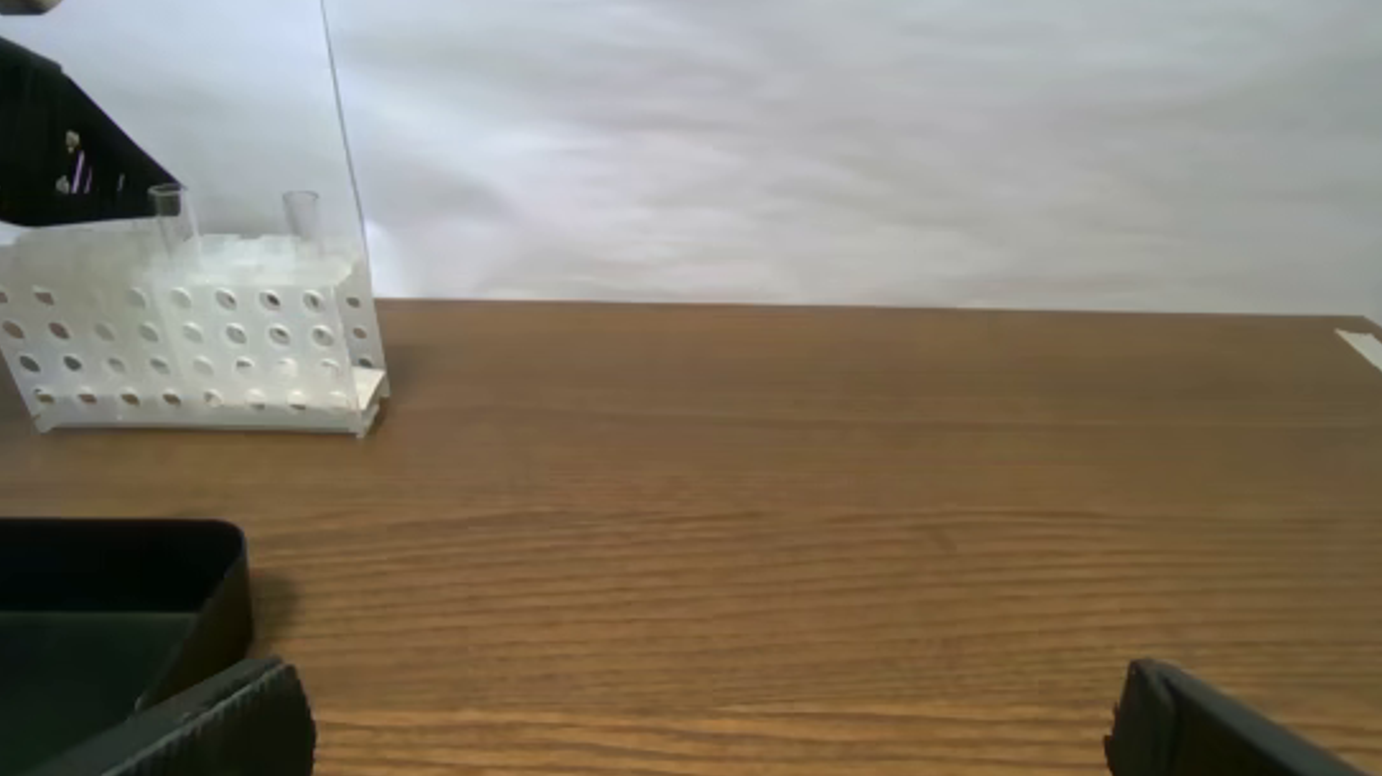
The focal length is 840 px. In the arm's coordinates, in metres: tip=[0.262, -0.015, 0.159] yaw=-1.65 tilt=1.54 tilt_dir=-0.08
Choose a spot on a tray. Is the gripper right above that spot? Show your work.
Tray: at (82, 619)
Going straight down, the gripper lands: below the image
Offset right in the image ≈ -0.250 m
Offset up in the image ≈ 0.179 m
Image right, in the arm's axes = (cos(yaw), sin(yaw)) = (cos(-1.65), sin(-1.65)) = (-0.079, -0.997)
Image up, in the arm's axes = (-sin(yaw), cos(yaw)) = (0.997, -0.079)
Move = offset right * image right + offset up * image up = -0.250 * (-0.079, -0.997) + 0.179 * (0.997, -0.079) = (0.198, 0.235) m
New position = tip + move = (0.262, -0.015) + (0.198, 0.235) = (0.460, 0.220) m
Distance to move = sqrt(0.198^2 + 0.235^2) = 0.307 m
Lined up (within 0.02 m)? 0.307 >= 0.02, so no
